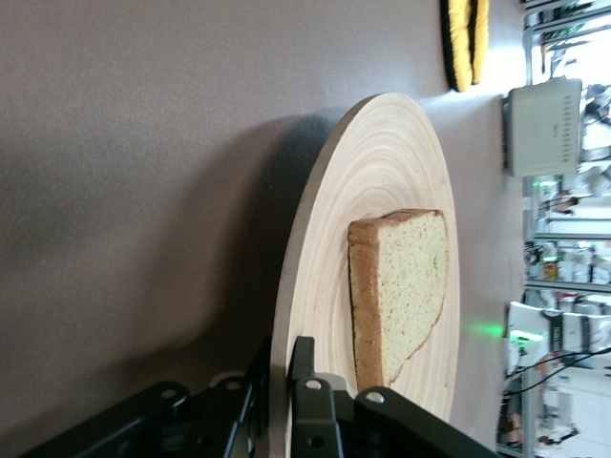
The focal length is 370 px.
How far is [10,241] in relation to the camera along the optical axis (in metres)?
0.10

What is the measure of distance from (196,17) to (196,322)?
12.9 cm

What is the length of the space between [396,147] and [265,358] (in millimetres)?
176

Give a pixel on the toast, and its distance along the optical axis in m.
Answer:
(407,286), 0.259 m

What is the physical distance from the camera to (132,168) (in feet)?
0.43

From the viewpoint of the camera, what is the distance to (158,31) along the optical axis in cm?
14.0

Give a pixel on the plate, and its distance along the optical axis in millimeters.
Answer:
(383, 161), 248 millimeters

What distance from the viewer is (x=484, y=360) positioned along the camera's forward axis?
76.9 centimetres

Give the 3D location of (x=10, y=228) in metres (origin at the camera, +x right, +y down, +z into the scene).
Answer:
(-0.084, -0.001, 0.103)

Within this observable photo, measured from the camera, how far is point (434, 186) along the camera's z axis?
322 millimetres

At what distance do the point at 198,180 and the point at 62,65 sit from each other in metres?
0.06

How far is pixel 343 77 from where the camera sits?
0.26 m

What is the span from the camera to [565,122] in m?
0.93

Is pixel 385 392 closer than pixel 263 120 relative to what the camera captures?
Yes

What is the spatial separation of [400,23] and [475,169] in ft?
1.32

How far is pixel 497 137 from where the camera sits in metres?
0.92

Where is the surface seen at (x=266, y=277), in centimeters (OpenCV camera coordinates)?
(-2.2, 2.3, 19.4)

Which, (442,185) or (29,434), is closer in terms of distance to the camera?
(29,434)

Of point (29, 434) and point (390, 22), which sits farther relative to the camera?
point (390, 22)
